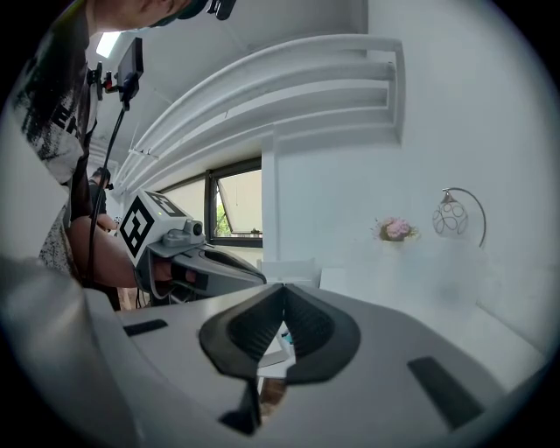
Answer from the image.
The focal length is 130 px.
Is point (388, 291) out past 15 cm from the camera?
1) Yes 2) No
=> 1) Yes
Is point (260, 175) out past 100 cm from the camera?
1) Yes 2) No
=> 1) Yes
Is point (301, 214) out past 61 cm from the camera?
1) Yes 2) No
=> 1) Yes
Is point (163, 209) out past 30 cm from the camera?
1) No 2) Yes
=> 1) No
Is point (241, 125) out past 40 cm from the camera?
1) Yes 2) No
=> 1) Yes
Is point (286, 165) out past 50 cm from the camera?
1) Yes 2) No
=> 1) Yes
